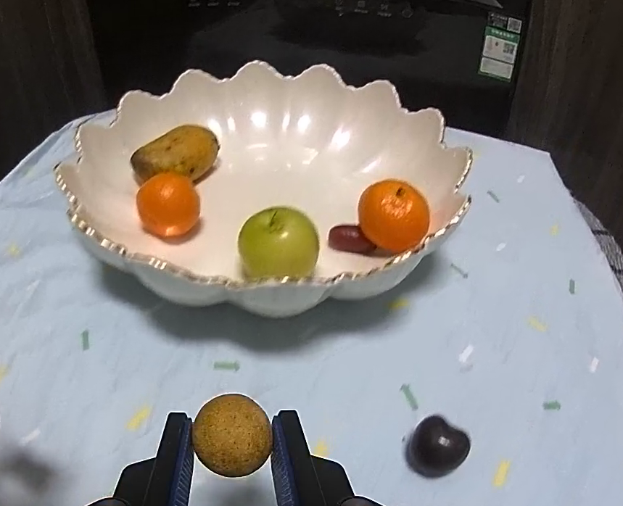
larger camera distance point column 220, row 325 or the round brown fruit at column 231, row 436	point column 220, row 325
viewer distance to the black oven at column 308, row 25 (centimetres)	52
the pale blue tablecloth at column 94, row 331 camera depth (centimetres)	25
extra camera distance point column 471, row 69 compared to point column 447, row 413 (centimetres)	29
